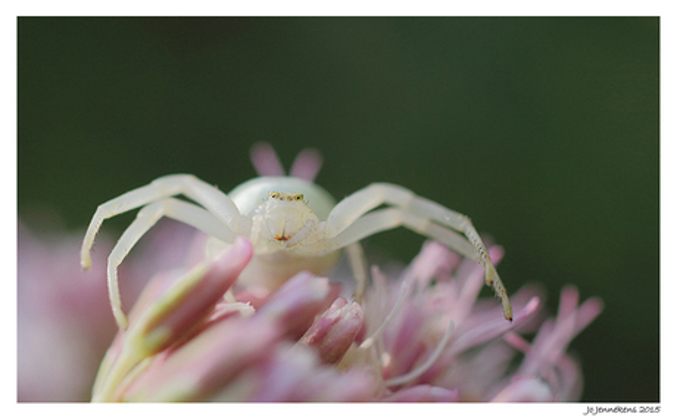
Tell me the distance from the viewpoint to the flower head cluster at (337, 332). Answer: Around 3.8 cm.
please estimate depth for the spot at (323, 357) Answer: Around 3.8 cm.
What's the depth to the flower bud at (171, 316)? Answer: Around 3.6 cm.
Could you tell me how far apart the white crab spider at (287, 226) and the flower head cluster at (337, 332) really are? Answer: Around 0.7 cm.
